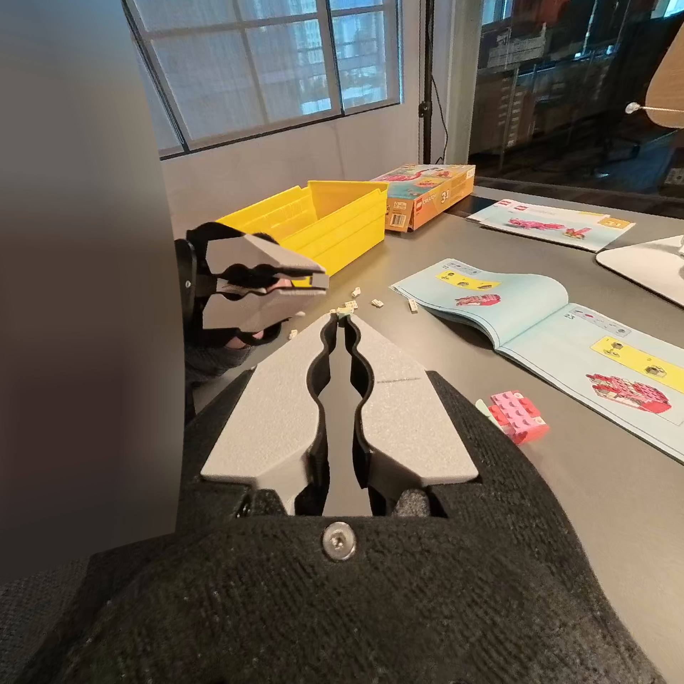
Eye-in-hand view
estimated depth of the spot at pixel (246, 111) - 250.5 cm
the spot at pixel (460, 383) → the spot at pixel (246, 111) length - 316.9 cm
the spot at pixel (7, 602) vs the spot at pixel (460, 383) nearer camera - the spot at pixel (7, 602)
the spot at pixel (25, 619) observed depth - 15.2 cm
